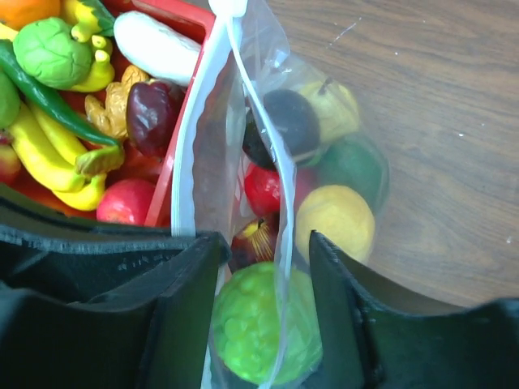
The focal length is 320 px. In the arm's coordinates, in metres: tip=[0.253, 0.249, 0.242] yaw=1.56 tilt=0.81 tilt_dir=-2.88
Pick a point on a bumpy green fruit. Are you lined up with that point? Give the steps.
Bumpy green fruit: at (259, 324)
Going straight down, the gripper lands at: (294, 213)
Offset right in the image ≈ -0.006 m
Offset up in the image ≈ -0.053 m
Image right, in the arm's axes = (cos(yaw), sin(yaw)) = (cos(1.56), sin(1.56)) = (0.011, 1.000)
Image up, in the arm's axes = (-sin(yaw), cos(yaw)) = (-1.000, 0.011)
Move = offset right * image right + offset up * image up = -0.006 * (0.011, 1.000) + (-0.053) * (-1.000, 0.011) = (0.053, -0.007) m
Goal = tip + move = (0.253, 0.249) + (0.053, -0.007) = (0.306, 0.242) m
Distance to move = sqrt(0.053^2 + (-0.007)^2) = 0.053 m
Lined up (within 0.02 m)? 0.053 >= 0.02, so no
